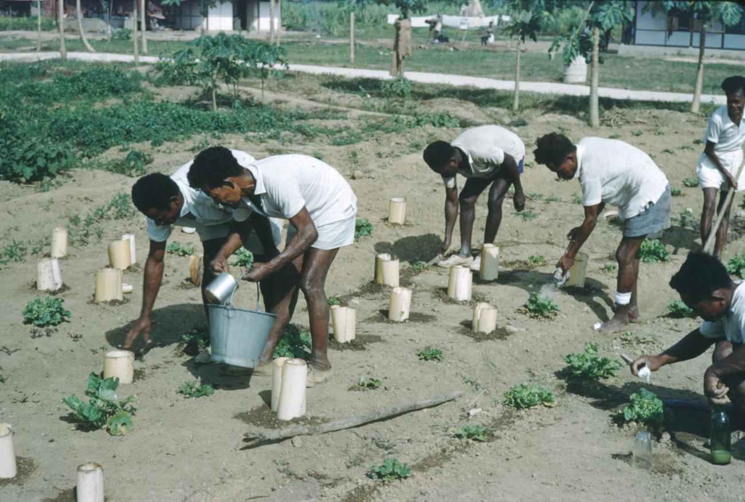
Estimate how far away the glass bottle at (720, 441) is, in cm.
431.6
